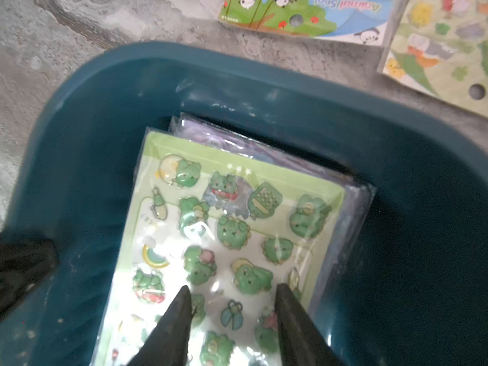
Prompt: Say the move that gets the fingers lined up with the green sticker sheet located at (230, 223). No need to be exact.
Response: 0.00 m to the left / 0.03 m up

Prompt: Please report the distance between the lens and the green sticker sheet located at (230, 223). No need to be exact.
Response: 0.10 m

